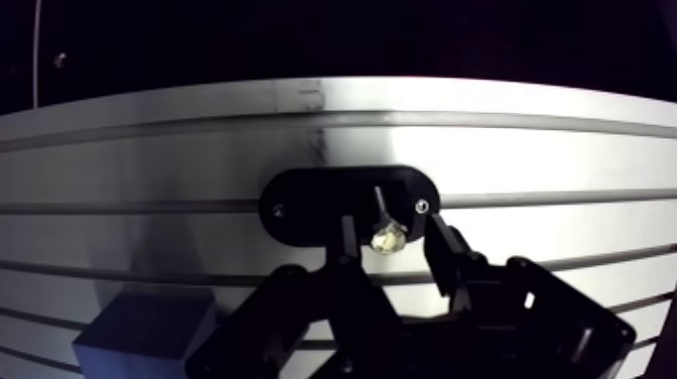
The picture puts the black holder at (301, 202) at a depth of 9 inches.
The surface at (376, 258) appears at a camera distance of 9 inches.
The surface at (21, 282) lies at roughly 10 inches from the camera.
